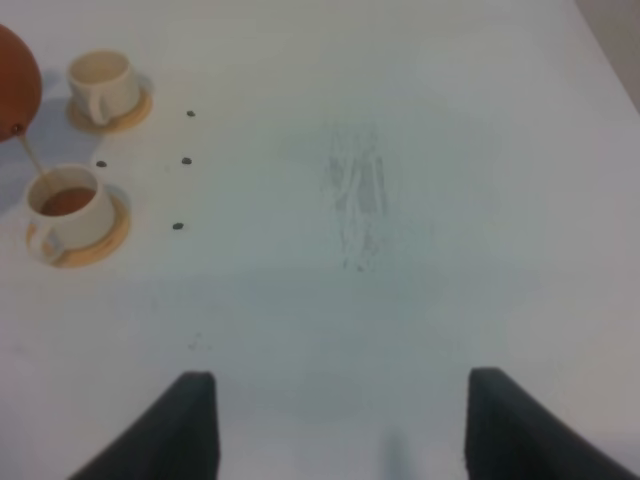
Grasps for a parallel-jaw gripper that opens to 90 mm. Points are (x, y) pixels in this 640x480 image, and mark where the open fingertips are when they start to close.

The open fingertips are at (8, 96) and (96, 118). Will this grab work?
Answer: No

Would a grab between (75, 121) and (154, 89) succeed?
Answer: Yes

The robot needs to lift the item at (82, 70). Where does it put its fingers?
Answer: [[63, 106], [151, 85]]

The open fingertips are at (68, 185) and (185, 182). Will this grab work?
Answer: No

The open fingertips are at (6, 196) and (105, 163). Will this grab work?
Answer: No

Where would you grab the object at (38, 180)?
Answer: [[21, 240], [126, 199]]

